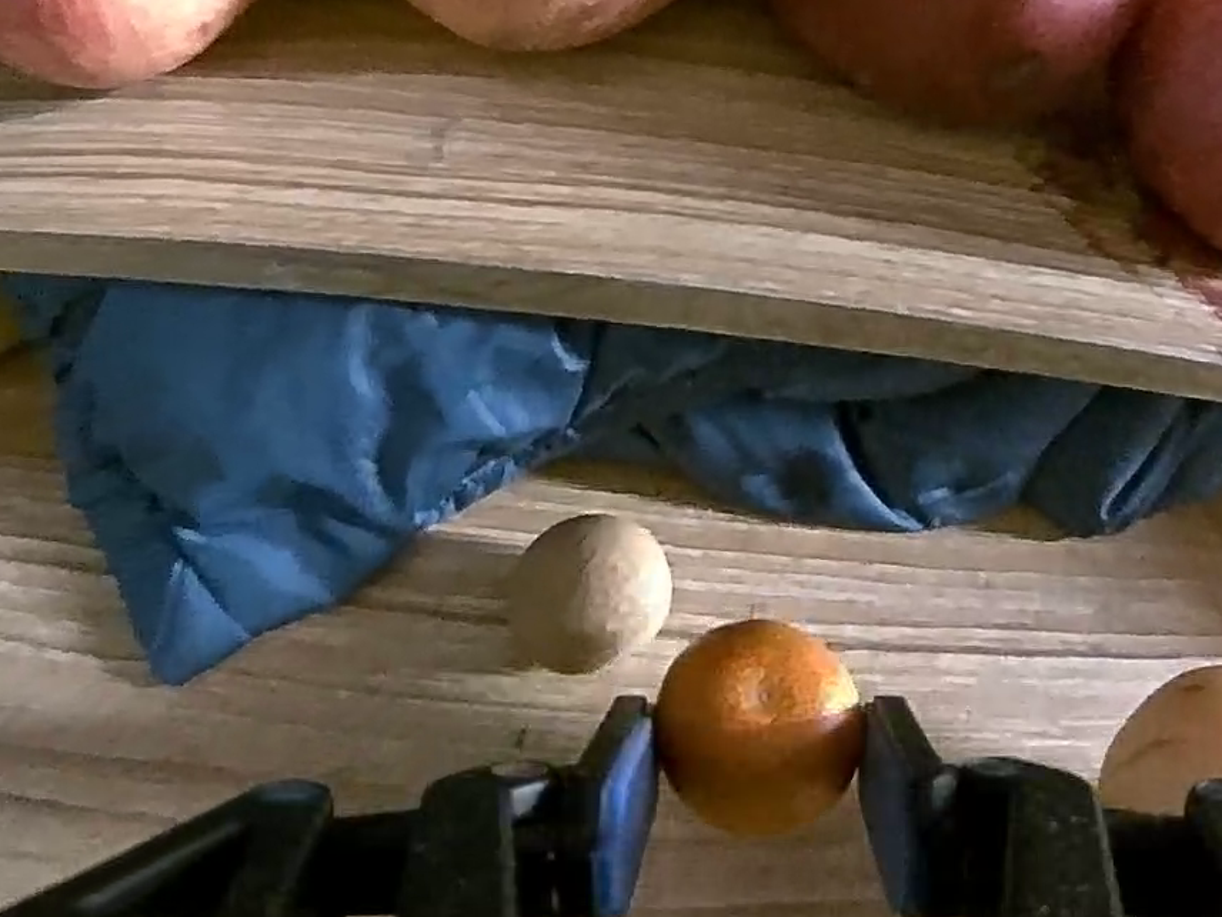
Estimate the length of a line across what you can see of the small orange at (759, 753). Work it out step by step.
Physical size: about 3.0 cm
Opposite edges: (759, 619), (759, 837)
Size in the image = 837 - 619 = 218 px
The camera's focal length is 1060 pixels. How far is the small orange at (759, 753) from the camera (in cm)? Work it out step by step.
Depth = focal length * physical size / size in the image = 1060 * 3.0 / 218 = 14.6 cm
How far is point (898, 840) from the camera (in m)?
0.110
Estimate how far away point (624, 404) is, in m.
0.187
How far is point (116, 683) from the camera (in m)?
0.167
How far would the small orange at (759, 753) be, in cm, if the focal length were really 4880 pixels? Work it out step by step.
Depth = focal length * physical size / size in the image = 4880 * 3.0 / 218 = 67.2 cm
